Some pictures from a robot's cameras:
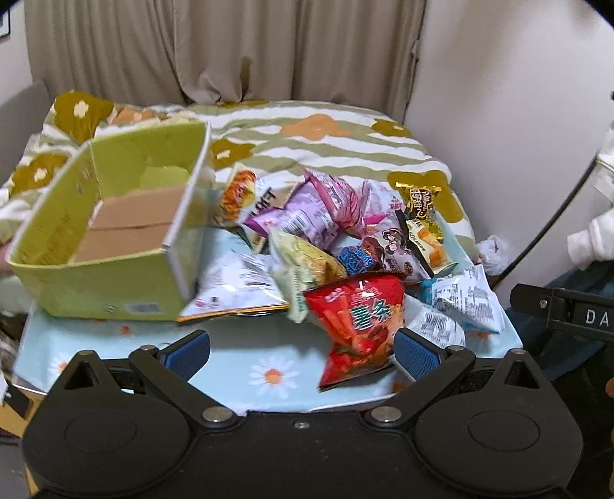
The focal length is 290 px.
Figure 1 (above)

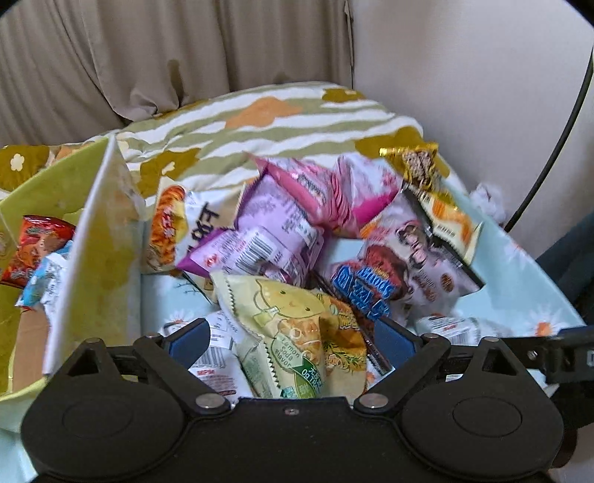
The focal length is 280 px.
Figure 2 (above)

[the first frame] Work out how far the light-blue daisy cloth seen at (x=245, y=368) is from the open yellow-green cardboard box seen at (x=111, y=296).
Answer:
17.3 centimetres
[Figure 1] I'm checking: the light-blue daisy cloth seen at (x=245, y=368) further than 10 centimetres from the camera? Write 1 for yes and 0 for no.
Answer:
1
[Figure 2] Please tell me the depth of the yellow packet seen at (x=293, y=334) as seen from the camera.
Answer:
15.2 centimetres
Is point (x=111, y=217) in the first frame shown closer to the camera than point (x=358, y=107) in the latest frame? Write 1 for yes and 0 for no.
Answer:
1
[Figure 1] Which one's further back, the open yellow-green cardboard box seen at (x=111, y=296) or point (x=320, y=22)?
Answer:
point (x=320, y=22)
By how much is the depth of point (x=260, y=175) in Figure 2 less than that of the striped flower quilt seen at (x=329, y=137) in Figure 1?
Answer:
77.4 centimetres
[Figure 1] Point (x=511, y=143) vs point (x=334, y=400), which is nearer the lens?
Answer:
point (x=334, y=400)
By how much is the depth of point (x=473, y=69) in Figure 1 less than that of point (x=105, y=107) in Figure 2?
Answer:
17.9 centimetres
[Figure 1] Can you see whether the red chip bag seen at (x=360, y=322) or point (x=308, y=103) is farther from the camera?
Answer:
point (x=308, y=103)
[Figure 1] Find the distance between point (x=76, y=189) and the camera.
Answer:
36.1 centimetres
